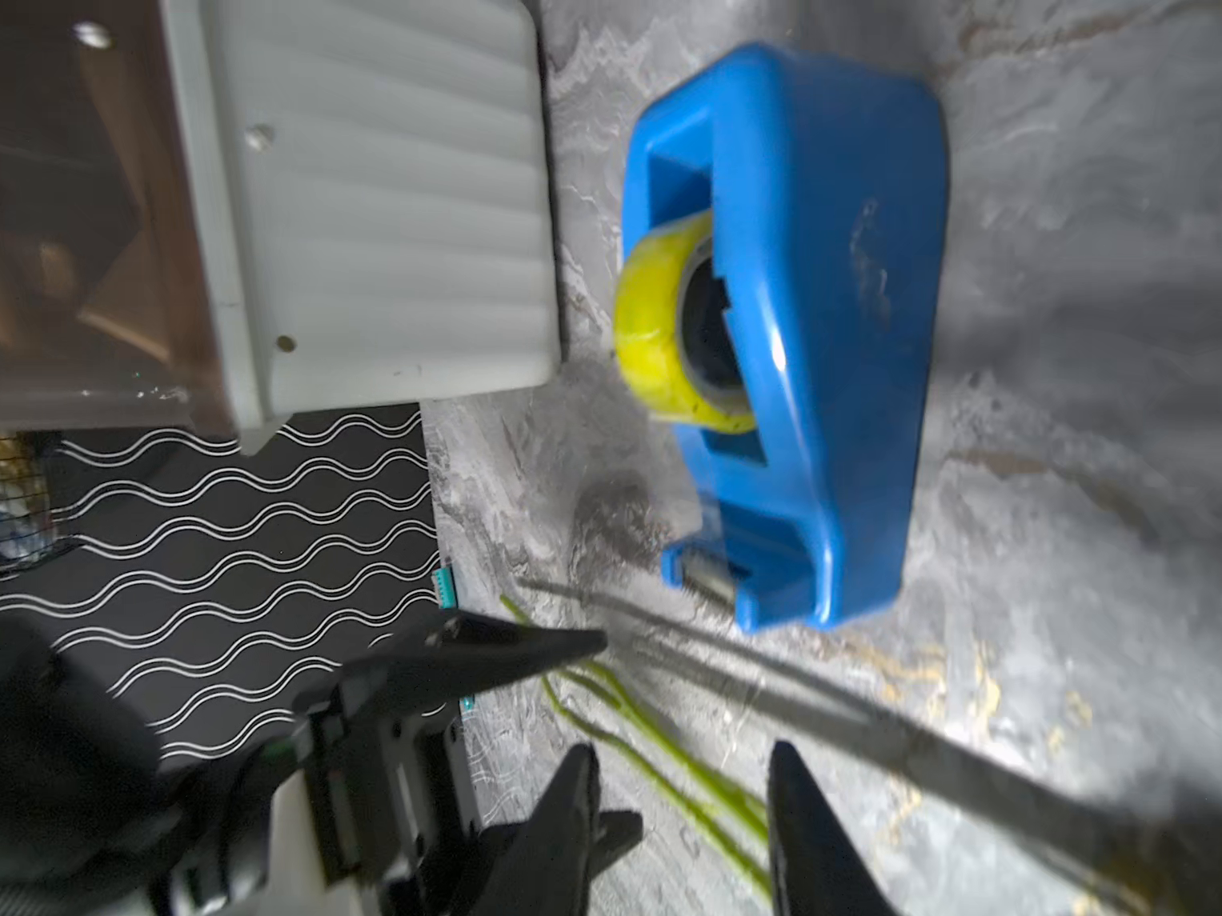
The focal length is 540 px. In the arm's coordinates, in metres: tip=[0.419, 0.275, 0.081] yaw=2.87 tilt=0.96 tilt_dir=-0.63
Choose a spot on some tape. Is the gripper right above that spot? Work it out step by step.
Tape: at (663, 348)
Spot straight below the gripper: (910, 654)
Offset right in the image ≈ -0.021 m
Offset up in the image ≈ 0.070 m
Image right, in the arm's axes = (cos(yaw), sin(yaw)) = (cos(2.87), sin(2.87)) = (-0.963, 0.268)
Image up, in the arm's axes = (-sin(yaw), cos(yaw)) = (-0.268, -0.963)
Move = offset right × image right + offset up × image up = -0.021 × (-0.963, 0.268) + 0.070 × (-0.268, -0.963) = (0.001, -0.073) m
Goal = tip + move = (0.419, 0.275) + (0.001, -0.073) = (0.420, 0.202) m
Distance to move = √(0.001² + (-0.073)²) = 0.073 m
Lined up (within 0.02 m)? 0.073 ≥ 0.02, so no
